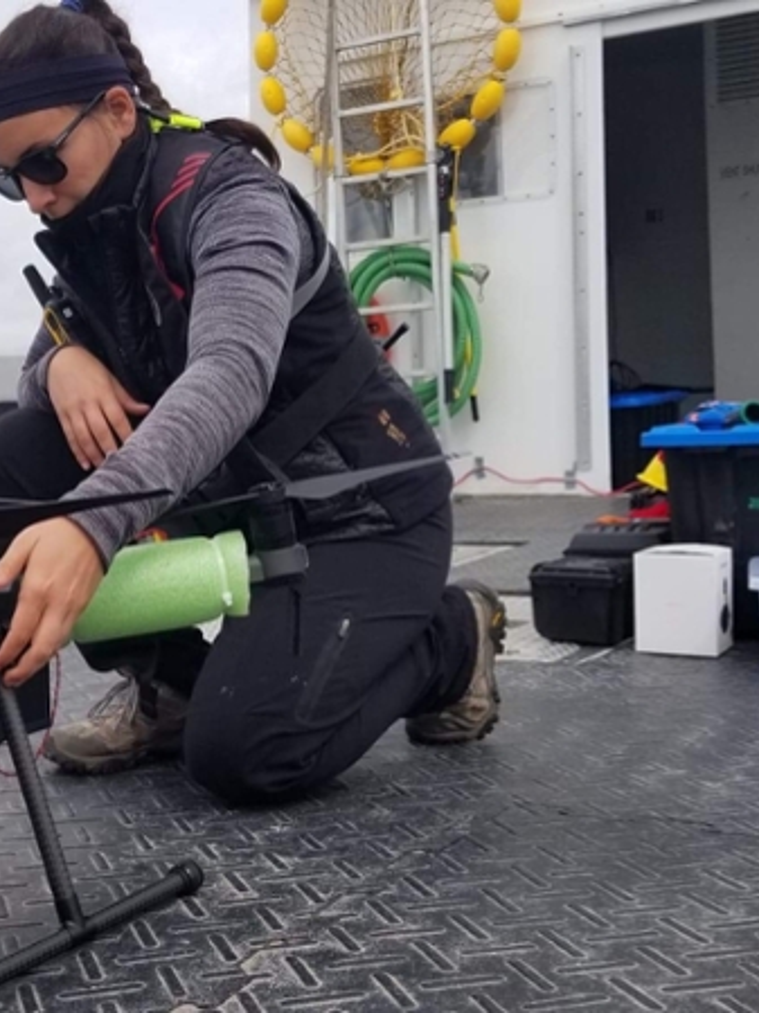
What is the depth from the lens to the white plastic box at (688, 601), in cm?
268.4
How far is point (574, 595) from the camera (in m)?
2.844
